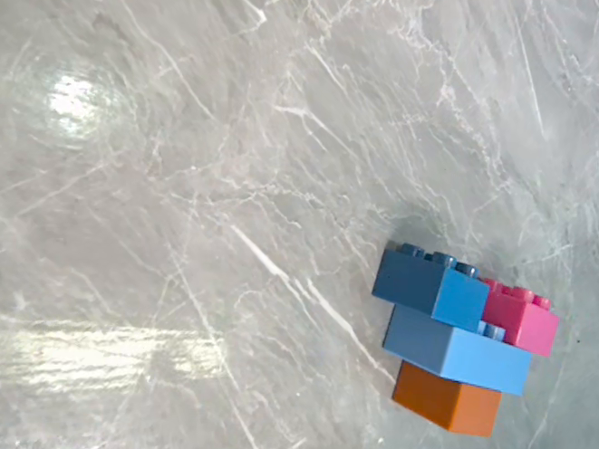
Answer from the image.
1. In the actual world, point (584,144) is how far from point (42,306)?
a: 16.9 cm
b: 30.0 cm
b
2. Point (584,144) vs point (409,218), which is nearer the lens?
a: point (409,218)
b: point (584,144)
a
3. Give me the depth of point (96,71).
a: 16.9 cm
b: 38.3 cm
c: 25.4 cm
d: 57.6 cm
a
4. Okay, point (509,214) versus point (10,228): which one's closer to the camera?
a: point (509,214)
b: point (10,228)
b
